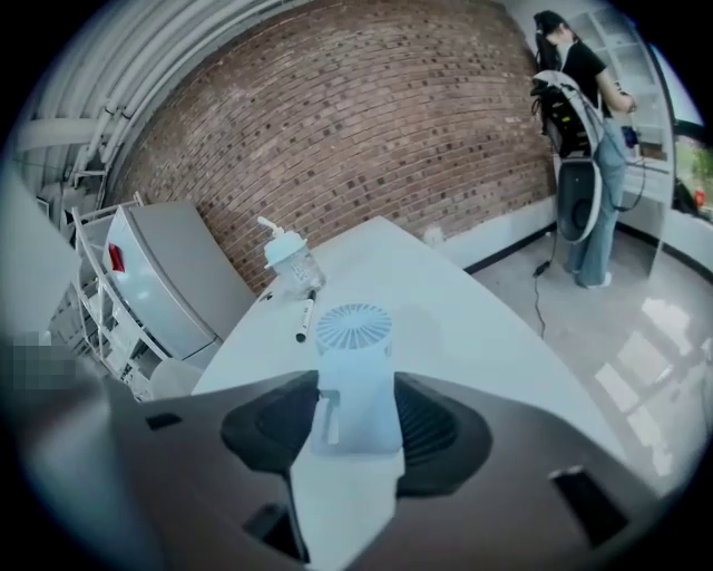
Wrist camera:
How far does the camera sit from pixel (253, 245)? Reply in plain English.
Somewhere near 1082 mm.
Compared with pixel (267, 238), is pixel (208, 368) farther from the camera? True or false?
false
depth from camera for pixel (438, 176)
Reply in plain English.
It's about 952 mm away.
depth check: pixel (292, 242) vs pixel (246, 293), which is farther
Reply in plain English.
Pixel (246, 293) lies farther out.
the depth at pixel (322, 153)? Reply in plain English.
It's roughly 850 mm from the lens.
